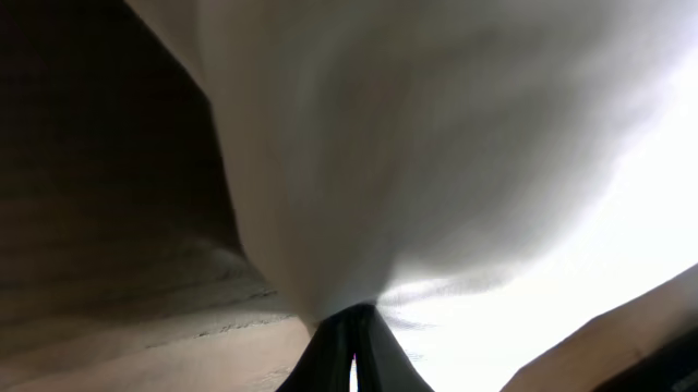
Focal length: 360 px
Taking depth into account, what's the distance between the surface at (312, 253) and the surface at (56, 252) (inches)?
1.9 inches

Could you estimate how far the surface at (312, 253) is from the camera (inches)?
3.2 inches

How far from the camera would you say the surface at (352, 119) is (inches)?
2.8 inches

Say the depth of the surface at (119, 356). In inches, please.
3.1 inches

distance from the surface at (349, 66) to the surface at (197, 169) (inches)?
1.3 inches

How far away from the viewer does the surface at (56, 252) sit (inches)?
2.4 inches

